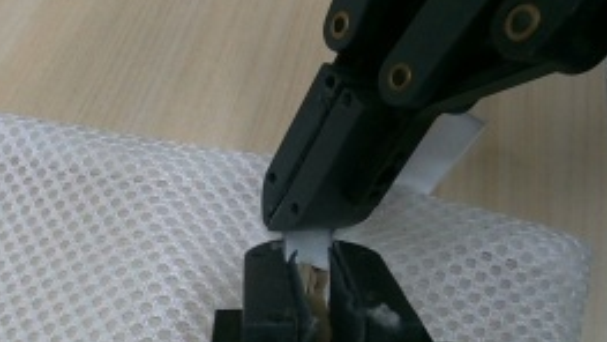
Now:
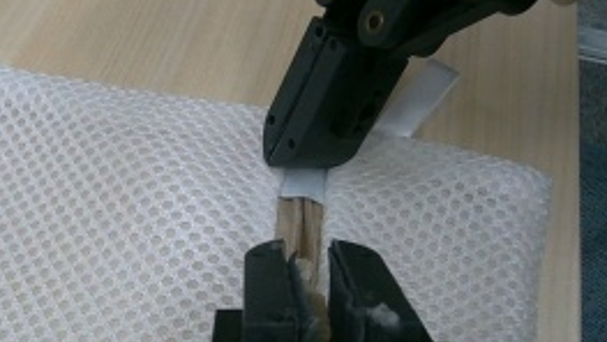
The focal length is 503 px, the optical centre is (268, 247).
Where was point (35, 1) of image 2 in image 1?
[7, 28]
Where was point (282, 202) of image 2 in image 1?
hidden
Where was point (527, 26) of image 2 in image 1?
hidden
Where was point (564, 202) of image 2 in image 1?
[600, 265]
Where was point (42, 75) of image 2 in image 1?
[12, 114]
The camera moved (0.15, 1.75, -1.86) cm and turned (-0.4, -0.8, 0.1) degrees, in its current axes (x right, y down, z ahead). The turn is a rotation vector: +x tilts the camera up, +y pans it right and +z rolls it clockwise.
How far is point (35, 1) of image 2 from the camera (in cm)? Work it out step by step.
Same point in image 1: (7, 28)
Lens distortion: small
With the camera's turn undone = (7, 28) rotated by (0.4, 0.8, -0.1) degrees = (15, 26)
Disparity in y = 26 - 1 = 25 px
Pixels from centre = 26 - 247 = -221 px
Depth = (focal length · move down - pixels from centre · move ahead) / disparity = (503 · 1.75 - (-221) · (-1.86)) / 25 = (880.25 - 411.06) / 25 = 469.19 / 25 = 18.8 cm
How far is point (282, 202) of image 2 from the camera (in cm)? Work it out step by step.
Same point in image 1: hidden, so can't triangulate
Depth by eye ≈ 14.4 cm
